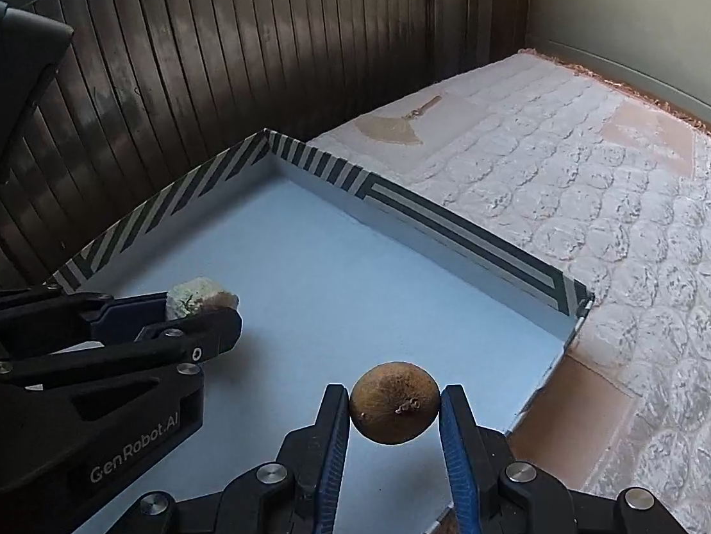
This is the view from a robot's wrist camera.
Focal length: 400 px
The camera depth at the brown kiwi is 10.9 centimetres.
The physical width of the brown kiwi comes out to 2.6 centimetres.
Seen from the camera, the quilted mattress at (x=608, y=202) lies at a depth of 24.0 centimetres.
